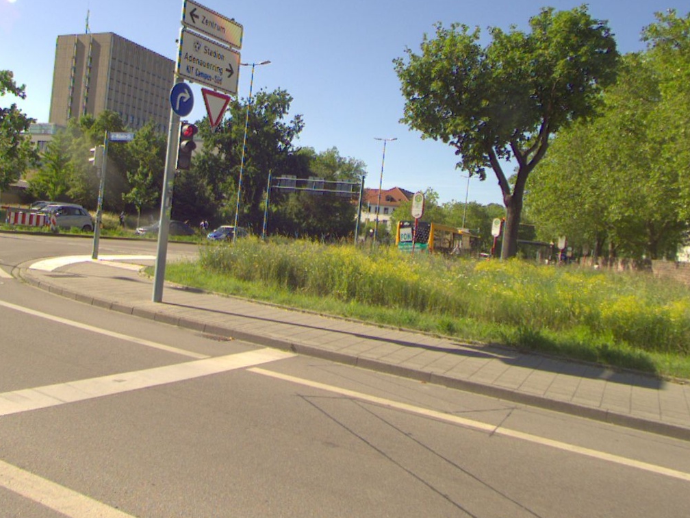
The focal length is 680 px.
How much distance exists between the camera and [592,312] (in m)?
12.9

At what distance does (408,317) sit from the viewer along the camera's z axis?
41.1ft

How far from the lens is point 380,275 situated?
14291 mm

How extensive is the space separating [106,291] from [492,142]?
18.8 m

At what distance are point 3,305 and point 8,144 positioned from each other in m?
38.5

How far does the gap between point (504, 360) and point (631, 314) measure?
3.14 meters

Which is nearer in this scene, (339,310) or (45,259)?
(339,310)

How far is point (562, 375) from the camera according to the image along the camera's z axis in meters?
10.1

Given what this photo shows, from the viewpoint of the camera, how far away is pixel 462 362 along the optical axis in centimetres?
999

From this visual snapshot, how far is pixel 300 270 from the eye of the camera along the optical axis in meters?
15.2

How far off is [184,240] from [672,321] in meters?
31.3

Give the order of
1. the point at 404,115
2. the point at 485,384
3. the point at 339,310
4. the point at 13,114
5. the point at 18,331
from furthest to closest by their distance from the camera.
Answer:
the point at 13,114
the point at 404,115
the point at 339,310
the point at 485,384
the point at 18,331

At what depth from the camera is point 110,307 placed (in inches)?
439

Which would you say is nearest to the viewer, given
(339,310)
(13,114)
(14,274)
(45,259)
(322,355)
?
(322,355)

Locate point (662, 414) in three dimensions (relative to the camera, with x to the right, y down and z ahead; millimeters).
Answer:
(3573, 1711, 8532)

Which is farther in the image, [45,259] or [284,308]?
[45,259]

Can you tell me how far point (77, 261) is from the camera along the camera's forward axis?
17553mm

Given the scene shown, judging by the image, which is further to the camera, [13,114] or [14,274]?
[13,114]

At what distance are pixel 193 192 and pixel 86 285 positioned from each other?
66.4 metres

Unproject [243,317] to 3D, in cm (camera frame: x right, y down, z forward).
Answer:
(-175, 96, 1144)

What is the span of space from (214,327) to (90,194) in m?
60.4

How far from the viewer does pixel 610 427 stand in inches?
314

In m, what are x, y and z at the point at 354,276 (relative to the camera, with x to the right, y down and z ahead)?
(0.15, 0.35, 14.63)
